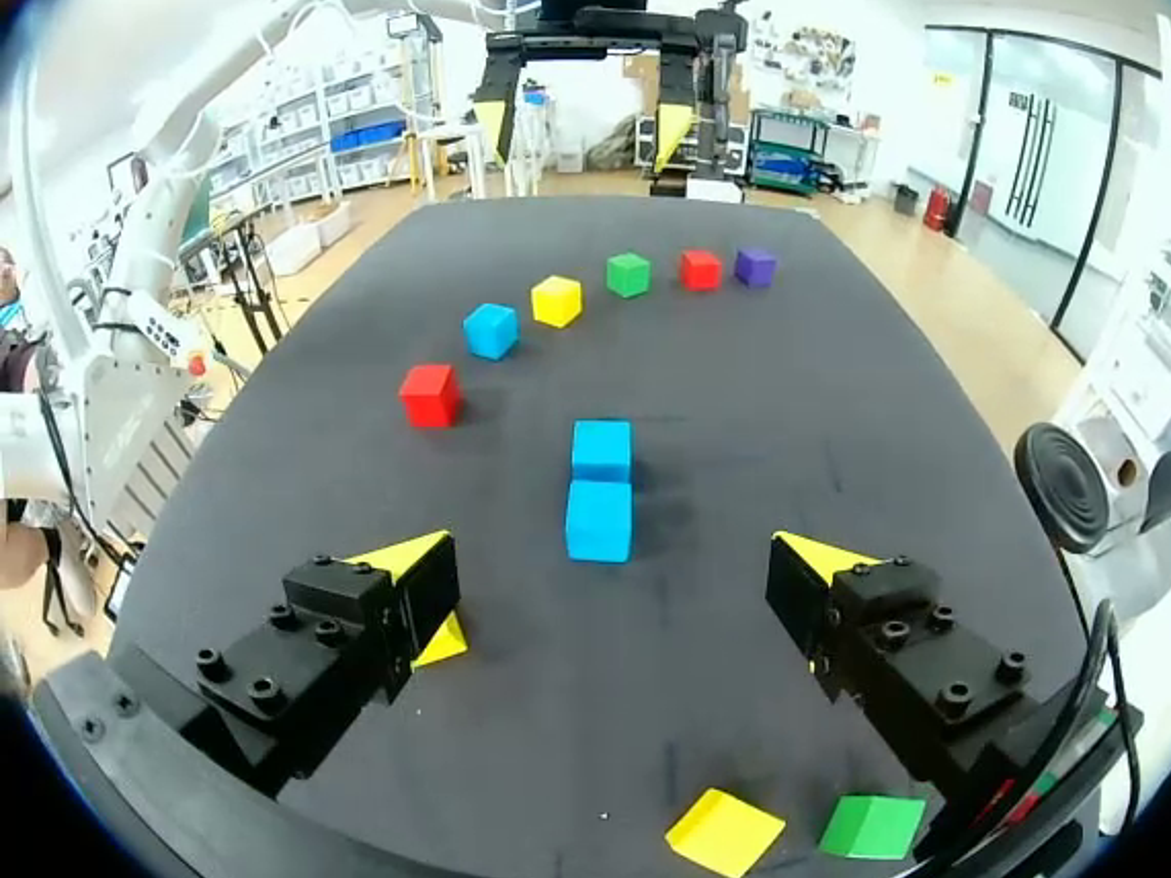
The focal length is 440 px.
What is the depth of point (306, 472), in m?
0.231
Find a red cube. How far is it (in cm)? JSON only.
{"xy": [431, 390], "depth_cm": 25.4}
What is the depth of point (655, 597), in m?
0.192
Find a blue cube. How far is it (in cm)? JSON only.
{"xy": [495, 325], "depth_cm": 31.2}
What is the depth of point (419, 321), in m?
0.368
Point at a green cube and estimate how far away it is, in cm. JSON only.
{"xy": [626, 269], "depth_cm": 38.8}
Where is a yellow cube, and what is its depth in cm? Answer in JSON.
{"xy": [558, 298], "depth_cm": 34.8}
